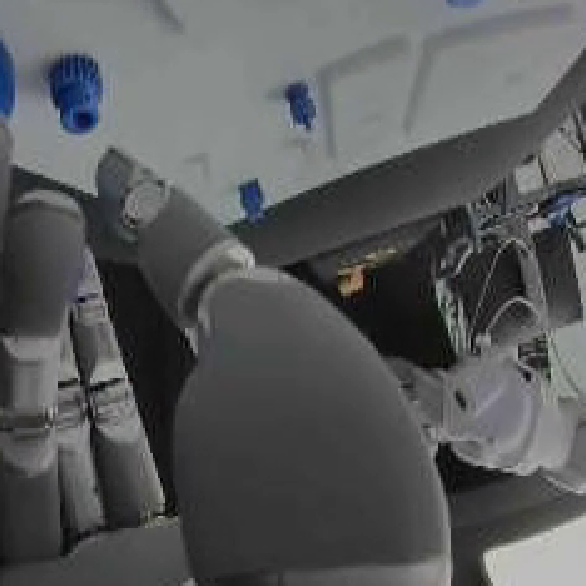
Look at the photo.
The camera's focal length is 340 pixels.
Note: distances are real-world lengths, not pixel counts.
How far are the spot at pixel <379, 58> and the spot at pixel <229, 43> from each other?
8.3 cm
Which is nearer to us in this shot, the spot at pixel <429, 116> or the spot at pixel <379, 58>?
the spot at pixel <379, 58>
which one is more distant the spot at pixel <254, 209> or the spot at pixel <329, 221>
the spot at pixel <329, 221>
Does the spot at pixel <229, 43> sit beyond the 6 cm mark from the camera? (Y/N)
Y
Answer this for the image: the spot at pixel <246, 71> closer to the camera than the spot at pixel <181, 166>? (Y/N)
Y
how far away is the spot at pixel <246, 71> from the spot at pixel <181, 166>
8.1 cm
